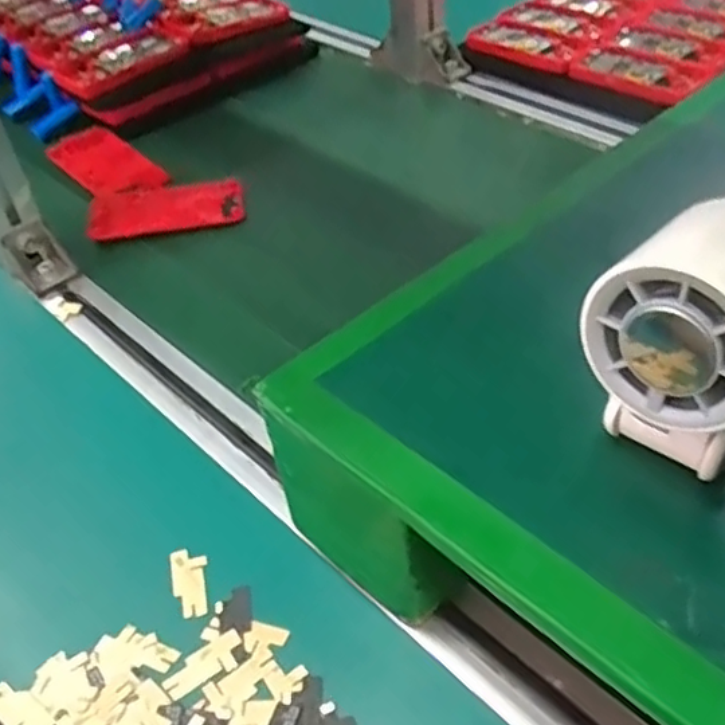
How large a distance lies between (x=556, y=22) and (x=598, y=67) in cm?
11.1

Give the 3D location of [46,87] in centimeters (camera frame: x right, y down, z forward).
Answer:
(-29.6, -25.8, 77.2)

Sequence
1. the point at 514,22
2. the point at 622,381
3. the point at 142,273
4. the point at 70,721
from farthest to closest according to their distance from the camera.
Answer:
the point at 514,22, the point at 142,273, the point at 70,721, the point at 622,381

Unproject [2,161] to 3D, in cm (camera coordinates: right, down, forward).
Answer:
(-24.5, -13.6, 56.0)

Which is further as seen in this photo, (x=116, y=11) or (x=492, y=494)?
(x=116, y=11)

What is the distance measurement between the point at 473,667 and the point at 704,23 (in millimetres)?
698

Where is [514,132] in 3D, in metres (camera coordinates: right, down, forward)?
(0.172, -0.259, 0.898)

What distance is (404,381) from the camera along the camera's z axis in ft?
1.128

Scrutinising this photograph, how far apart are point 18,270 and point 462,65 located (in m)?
0.459

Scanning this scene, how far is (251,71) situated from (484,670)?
655 millimetres

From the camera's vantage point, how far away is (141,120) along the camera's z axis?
0.773 m

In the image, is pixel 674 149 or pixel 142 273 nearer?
pixel 674 149

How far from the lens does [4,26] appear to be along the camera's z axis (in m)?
0.831

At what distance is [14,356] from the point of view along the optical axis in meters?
0.732

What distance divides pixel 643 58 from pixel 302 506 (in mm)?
583

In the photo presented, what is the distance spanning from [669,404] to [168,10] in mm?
731

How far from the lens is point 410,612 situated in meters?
0.372

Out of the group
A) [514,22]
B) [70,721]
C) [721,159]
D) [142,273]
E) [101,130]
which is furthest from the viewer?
[514,22]

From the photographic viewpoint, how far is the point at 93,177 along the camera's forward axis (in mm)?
707

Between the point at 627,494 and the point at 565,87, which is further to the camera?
the point at 565,87

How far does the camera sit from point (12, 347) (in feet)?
2.357

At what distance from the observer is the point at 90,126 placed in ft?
2.474

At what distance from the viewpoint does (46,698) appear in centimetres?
36.8
